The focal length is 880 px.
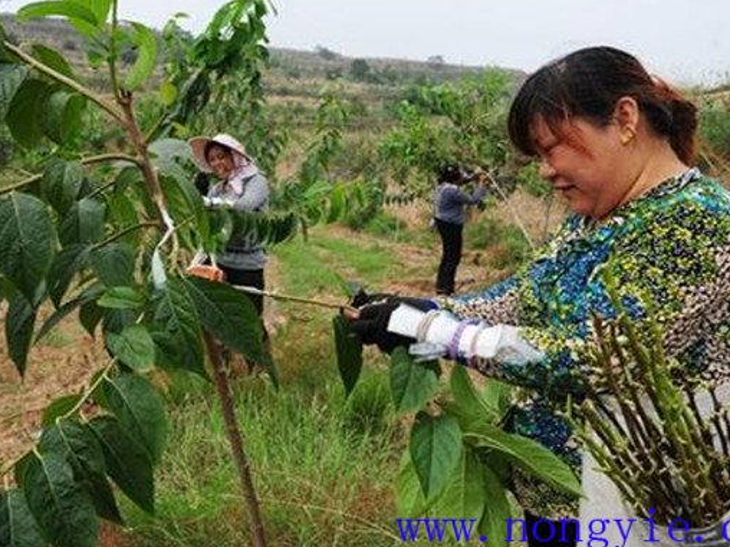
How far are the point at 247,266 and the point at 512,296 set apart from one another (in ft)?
9.63

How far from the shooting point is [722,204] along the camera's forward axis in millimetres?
1245

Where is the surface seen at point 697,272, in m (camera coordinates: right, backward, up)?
(0.46, -1.22, 0.00)

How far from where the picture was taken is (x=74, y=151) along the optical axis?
46.8 inches

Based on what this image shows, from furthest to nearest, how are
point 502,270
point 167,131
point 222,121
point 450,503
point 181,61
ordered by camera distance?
point 502,270
point 222,121
point 181,61
point 167,131
point 450,503

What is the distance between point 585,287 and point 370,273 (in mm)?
8307

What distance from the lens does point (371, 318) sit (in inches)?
48.2

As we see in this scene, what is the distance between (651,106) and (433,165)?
887 cm

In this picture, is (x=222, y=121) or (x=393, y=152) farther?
(x=393, y=152)

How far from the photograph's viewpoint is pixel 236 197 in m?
4.19

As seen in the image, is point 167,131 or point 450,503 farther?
point 167,131

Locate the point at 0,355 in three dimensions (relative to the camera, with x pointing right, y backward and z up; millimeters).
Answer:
(-2484, -5946, -558)

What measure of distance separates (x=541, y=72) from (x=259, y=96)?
3.94m

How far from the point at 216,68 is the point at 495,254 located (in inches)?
291

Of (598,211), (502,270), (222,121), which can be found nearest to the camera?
(598,211)

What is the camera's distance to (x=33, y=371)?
18.0 feet

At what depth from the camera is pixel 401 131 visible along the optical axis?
39.4 feet

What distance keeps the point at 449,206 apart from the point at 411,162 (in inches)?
115

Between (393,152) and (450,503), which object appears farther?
(393,152)

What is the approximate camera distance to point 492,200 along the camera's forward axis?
1121cm

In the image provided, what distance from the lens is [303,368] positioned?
4238mm

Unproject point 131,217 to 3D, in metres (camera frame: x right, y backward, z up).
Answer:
(-0.31, -1.18, 0.08)

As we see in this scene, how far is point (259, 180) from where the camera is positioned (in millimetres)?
4236
